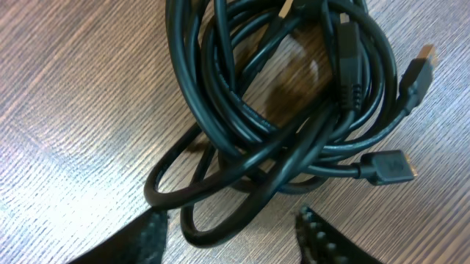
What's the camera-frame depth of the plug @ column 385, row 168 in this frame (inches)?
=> 3.9
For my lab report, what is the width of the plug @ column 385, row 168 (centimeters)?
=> 1.4
